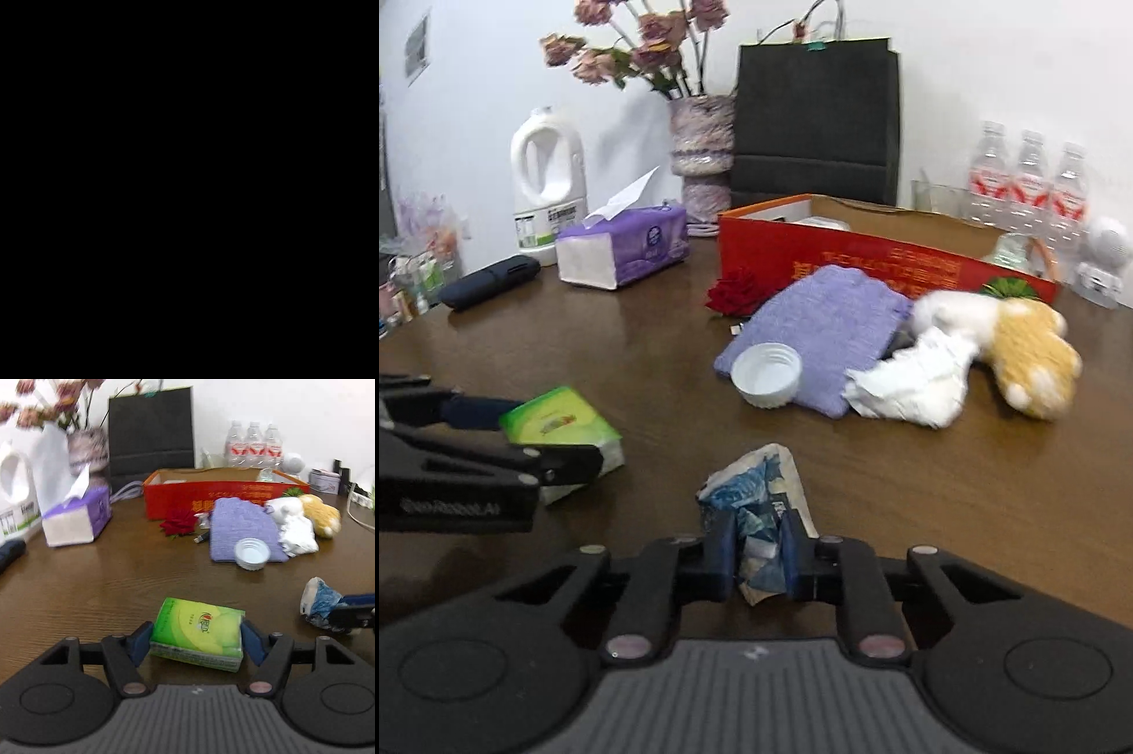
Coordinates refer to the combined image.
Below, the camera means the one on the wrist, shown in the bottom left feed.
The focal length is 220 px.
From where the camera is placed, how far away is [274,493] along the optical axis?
14.64 inches

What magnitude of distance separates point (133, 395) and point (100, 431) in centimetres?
14.8

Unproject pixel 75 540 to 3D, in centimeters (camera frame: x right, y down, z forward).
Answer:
(-19.3, -4.4, 33.2)

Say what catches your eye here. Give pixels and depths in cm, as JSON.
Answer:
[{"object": "green tissue pack", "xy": [199, 630], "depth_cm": 13.7}, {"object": "purple cloth pouch", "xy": [240, 529], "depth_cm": 28.6}, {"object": "white bottle cap", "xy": [253, 554], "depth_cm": 24.1}, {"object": "black bag", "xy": [150, 428], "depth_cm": 51.4}, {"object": "purple tissue box", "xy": [75, 517], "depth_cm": 31.1}, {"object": "red cardboard box", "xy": [225, 494], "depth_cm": 37.4}]

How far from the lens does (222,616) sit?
0.143m

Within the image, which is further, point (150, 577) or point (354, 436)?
point (354, 436)

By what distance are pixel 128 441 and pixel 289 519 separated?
0.492m

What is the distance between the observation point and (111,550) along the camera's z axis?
0.311m

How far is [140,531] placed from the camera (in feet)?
1.182

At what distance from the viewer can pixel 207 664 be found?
13.1 centimetres

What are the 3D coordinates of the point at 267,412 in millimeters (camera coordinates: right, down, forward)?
(265, -532, 561)

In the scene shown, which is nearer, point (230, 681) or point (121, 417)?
point (230, 681)

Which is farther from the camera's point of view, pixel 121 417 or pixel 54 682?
pixel 121 417

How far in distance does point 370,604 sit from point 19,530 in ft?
1.869

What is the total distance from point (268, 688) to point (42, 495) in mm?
941

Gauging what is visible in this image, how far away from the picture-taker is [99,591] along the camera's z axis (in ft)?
0.747

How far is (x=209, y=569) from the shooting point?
251mm

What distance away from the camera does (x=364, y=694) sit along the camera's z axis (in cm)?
4.0
